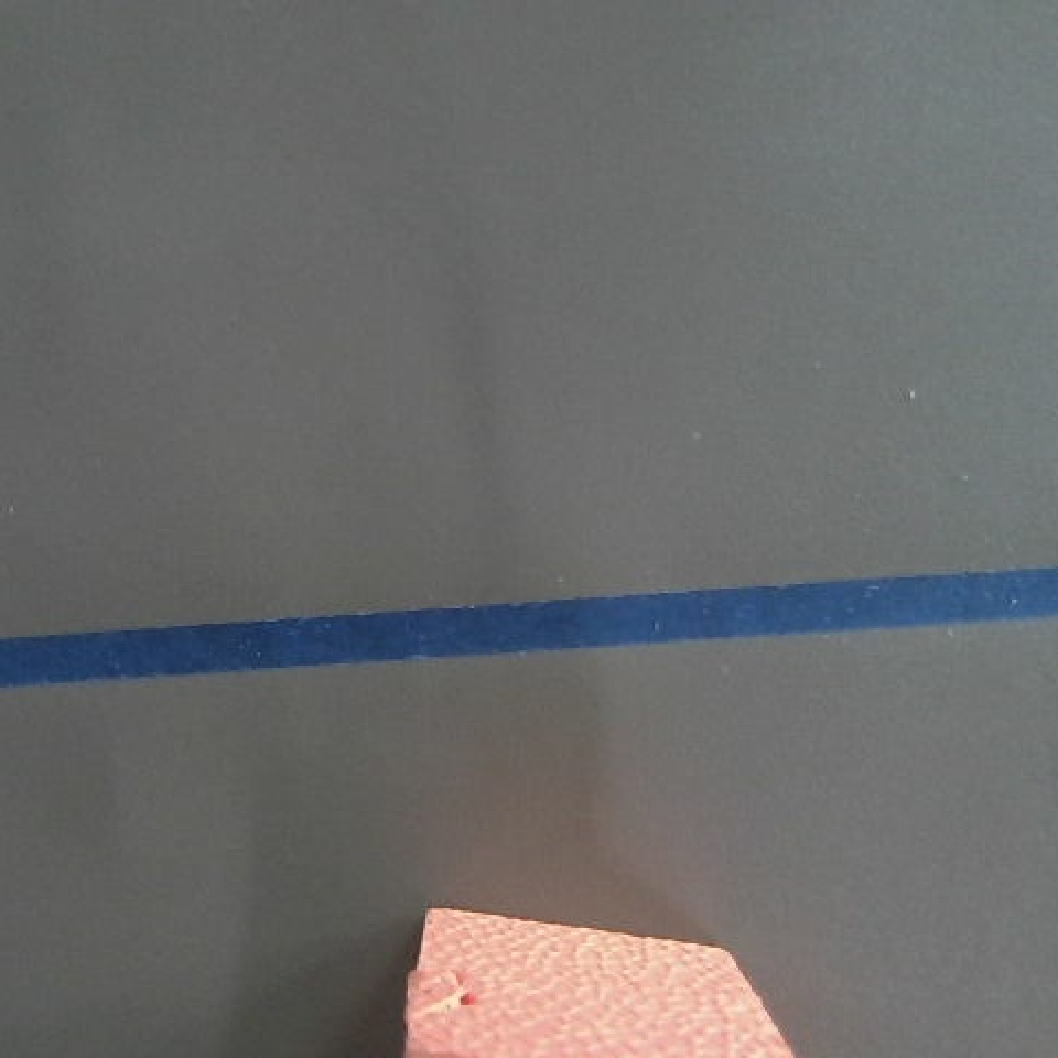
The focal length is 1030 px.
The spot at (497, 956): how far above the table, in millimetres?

20

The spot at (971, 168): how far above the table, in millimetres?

0

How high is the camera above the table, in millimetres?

208

